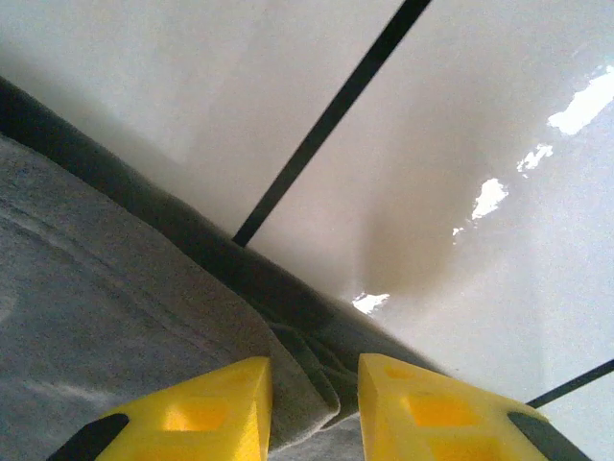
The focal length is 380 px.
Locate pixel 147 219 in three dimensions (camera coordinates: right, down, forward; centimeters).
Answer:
(-4.1, -0.4, 9.8)

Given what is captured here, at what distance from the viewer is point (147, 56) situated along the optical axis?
0.080 meters

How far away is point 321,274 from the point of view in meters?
0.102

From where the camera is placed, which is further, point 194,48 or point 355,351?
point 355,351

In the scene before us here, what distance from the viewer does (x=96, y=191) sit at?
0.088m

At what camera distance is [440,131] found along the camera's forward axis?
0.258 ft

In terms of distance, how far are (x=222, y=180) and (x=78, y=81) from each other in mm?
39

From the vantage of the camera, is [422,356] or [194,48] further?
[422,356]

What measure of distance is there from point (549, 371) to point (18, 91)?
0.512 ft

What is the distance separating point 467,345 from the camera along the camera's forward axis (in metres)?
0.107

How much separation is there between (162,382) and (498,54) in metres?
0.114

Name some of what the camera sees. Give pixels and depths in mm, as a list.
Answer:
- shirt (97, 318): 102 mm

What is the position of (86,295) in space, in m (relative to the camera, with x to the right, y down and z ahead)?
(-0.058, 0.016, 0.099)

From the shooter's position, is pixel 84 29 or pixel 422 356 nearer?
pixel 84 29

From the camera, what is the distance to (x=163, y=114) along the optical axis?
86 mm

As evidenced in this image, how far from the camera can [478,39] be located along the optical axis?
0.069 meters

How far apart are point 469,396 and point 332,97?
0.063 meters

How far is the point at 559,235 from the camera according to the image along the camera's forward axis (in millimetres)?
86
